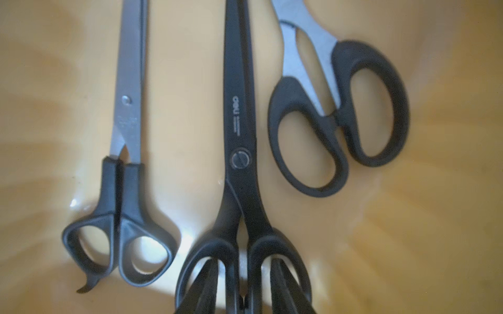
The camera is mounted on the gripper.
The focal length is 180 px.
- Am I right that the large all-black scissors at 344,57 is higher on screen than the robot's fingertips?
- Yes.
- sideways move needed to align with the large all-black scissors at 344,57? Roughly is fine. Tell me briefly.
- That's 4 cm to the right.
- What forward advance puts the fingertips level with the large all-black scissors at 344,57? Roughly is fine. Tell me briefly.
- 2 cm forward.
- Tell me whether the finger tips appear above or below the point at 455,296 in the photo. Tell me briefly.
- In the photo, the finger tips are above the point at 455,296.
